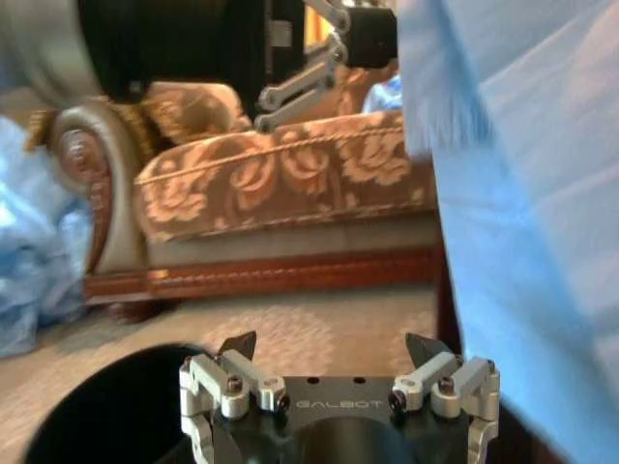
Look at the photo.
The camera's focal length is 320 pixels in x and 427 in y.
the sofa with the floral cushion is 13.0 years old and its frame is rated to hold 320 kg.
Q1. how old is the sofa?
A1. the sofa is 13.0 years old.

Q2. Between pixel column 76, row 226 and pixel column 160, row 202, what's closest to the camera?
A2. It looks like pixel column 160, row 202 is nearer.

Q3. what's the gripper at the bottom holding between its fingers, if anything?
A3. nothing

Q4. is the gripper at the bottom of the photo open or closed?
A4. it's open

Q5. Is the distance from the camera to pixel column 425, row 171 greater than the distance to pixel column 206, row 298? True or false?
A5. false

Q6. Going by depth from the camera, is the spot seen at column 97, row 412 the nearer one relative to pixel column 352, row 97? True or false?
A6. true

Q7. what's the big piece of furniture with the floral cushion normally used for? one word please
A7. sitting

Q8. How far is the spot seen at column 37, row 246 from where the picture was taken?
A8. Roughly 124 centimeters from the viewpoint.

